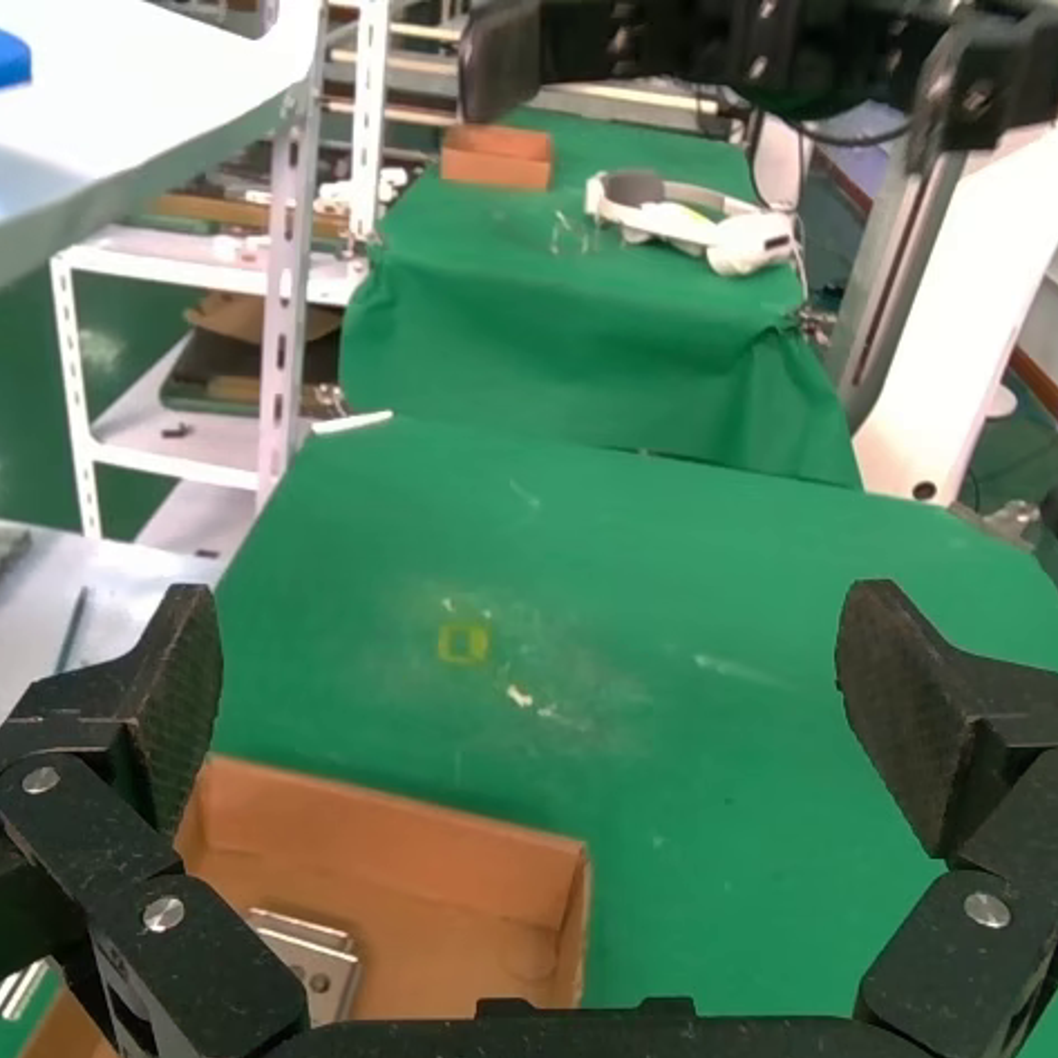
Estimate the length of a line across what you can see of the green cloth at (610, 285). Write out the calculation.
Physical size ~ 54.1 cm
Edges: (372, 249), (792, 314)
Apparent size = sqrt((792 - 372)**2 + (314 - 249)**2) = 425 px
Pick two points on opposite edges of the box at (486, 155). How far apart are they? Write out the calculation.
Physical size ~ 17.5 cm
Edges: (441, 151), (550, 161)
Apparent size = sqrt((550 - 441)**2 + (161 - 151)**2) = 109 px
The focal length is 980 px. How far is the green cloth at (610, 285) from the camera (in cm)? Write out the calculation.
Distance from the camera = focal length * physical size / apparent size = 980 * 54.1 / 425 = 124.7 cm
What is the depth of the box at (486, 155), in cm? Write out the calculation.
Distance from the camera = focal length * physical size / apparent size = 980 * 17.5 / 109 = 157.3 cm
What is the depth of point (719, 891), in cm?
47.6
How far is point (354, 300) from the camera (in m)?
1.258
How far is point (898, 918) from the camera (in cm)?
47.8
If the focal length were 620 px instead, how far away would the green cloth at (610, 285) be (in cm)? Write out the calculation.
Distance from the camera = focal length * physical size / apparent size = 620 * 54.1 / 425 = 78.9 cm
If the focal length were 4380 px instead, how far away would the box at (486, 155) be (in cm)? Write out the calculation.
Distance from the camera = focal length * physical size / apparent size = 4380 * 17.5 / 109 = 703.2 cm
